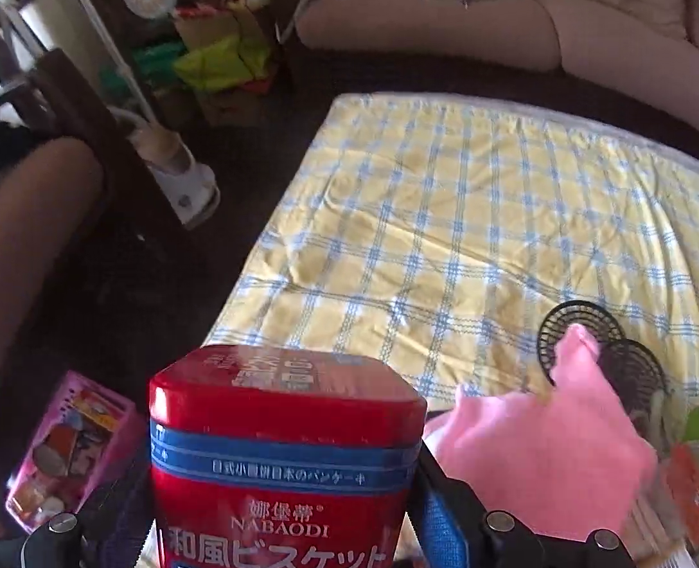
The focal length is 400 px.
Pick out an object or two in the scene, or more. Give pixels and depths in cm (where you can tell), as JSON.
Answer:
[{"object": "pink cloth", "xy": [547, 460], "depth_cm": 15.0}, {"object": "pink basket", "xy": [72, 446], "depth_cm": 52.3}, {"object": "yellow checked cloth", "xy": [482, 221], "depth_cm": 30.0}, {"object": "sofa", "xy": [611, 9]}, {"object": "orange packet", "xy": [687, 504]}]

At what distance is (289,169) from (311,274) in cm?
83.2

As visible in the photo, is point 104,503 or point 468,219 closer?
point 104,503

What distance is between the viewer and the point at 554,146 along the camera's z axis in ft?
1.16

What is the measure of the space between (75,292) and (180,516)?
2.368 ft

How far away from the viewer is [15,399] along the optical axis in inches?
19.18

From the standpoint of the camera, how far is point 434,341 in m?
0.24

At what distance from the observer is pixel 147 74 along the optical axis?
112.9 centimetres

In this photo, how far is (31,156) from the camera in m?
0.51

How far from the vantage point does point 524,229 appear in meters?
0.29

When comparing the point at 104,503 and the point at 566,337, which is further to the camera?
the point at 566,337

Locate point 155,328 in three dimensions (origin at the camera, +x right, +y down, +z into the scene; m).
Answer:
(-0.419, 0.089, 0.783)

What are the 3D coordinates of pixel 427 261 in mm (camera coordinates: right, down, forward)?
(56, -17, 283)

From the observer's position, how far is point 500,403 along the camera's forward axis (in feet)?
0.60

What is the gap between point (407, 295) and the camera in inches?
10.49

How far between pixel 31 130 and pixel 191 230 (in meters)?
0.50

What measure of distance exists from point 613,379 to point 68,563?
271mm

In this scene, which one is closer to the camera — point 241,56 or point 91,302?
point 91,302
